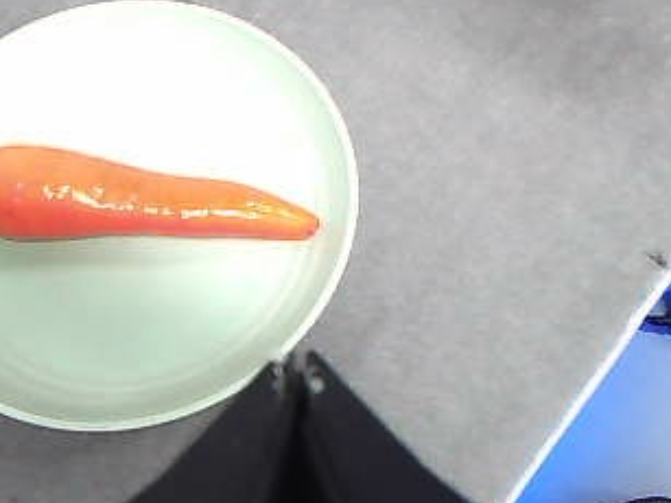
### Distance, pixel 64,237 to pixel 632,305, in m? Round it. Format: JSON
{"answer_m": 0.24}

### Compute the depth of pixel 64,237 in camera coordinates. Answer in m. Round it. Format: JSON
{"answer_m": 0.42}

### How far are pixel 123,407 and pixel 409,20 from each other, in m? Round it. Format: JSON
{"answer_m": 0.23}

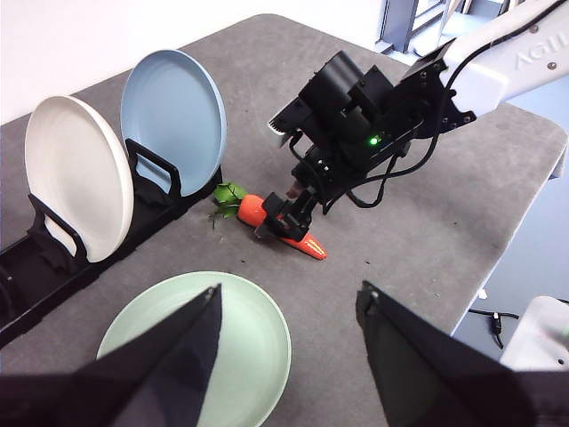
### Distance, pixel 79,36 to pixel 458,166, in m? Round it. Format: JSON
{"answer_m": 0.71}

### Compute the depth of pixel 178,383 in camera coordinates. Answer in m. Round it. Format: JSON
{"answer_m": 0.09}

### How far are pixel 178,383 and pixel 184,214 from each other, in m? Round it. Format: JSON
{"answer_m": 0.51}

